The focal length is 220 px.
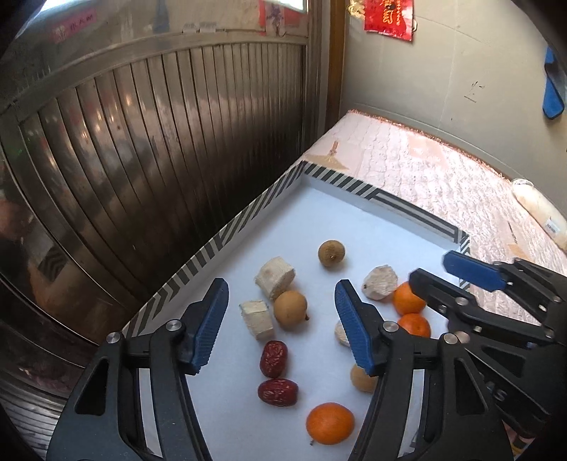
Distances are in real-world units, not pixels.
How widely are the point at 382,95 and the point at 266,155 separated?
500mm

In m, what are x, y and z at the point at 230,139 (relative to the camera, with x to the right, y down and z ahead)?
(-0.085, -0.158, 0.342)

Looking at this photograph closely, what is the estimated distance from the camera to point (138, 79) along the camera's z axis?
151mm

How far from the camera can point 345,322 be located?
0.10 meters

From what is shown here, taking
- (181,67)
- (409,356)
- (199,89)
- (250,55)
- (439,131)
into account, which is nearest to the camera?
(409,356)

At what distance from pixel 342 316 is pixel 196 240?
0.31 m

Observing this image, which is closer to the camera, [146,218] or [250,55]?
[146,218]

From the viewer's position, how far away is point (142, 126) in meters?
0.19

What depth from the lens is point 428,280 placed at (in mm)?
112

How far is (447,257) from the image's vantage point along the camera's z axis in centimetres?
13.3

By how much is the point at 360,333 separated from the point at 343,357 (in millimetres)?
88

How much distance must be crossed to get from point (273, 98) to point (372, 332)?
46.5 cm

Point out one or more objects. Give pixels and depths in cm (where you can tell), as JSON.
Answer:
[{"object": "pink quilted mattress", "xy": [442, 184], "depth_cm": 30.1}, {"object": "plain grey-green wall", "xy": [442, 78]}]

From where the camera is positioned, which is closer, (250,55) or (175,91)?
(175,91)

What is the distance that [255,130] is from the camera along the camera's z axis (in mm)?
397

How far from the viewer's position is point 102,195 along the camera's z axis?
0.566ft

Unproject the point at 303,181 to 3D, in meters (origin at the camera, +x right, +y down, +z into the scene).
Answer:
(0.030, -0.065, 0.273)

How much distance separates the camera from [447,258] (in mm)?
134
